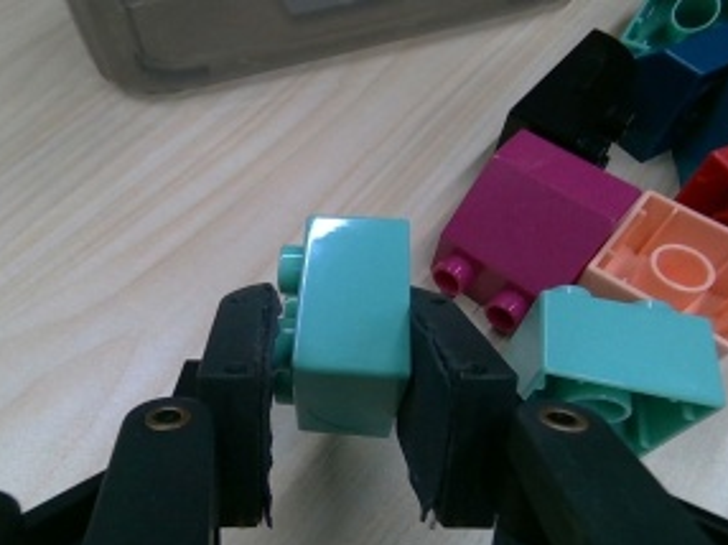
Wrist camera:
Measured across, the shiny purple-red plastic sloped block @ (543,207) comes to 3.1 cm.
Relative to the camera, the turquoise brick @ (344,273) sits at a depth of 10.3 cm.
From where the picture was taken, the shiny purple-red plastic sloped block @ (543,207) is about 12.8 cm away.
